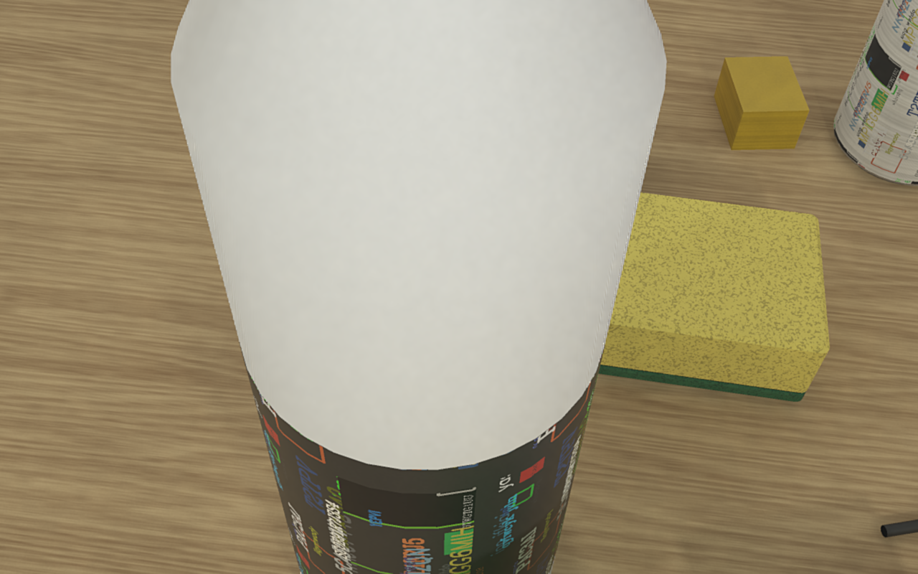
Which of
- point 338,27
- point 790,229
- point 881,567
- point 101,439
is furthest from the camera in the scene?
point 790,229

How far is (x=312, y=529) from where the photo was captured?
0.854 ft

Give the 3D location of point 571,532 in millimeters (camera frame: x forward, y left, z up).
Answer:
(370, -42, -91)

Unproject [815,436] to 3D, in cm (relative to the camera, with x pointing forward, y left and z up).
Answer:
(39.8, -14.2, -6.0)

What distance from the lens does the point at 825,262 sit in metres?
0.45

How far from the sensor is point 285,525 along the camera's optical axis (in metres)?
0.37

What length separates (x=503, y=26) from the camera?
142mm

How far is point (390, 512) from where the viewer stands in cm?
23.0

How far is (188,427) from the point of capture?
394 millimetres

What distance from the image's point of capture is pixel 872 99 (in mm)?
463

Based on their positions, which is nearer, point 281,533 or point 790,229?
point 281,533

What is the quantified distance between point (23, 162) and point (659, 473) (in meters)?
0.33

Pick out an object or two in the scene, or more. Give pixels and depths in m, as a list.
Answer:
- block (760, 103): 0.483 m

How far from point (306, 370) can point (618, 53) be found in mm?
84

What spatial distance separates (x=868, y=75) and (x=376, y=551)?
0.34 metres

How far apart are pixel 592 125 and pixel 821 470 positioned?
27.9 centimetres

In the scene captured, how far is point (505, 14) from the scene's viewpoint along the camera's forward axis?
5.58 inches

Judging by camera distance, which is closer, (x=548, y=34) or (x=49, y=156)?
(x=548, y=34)
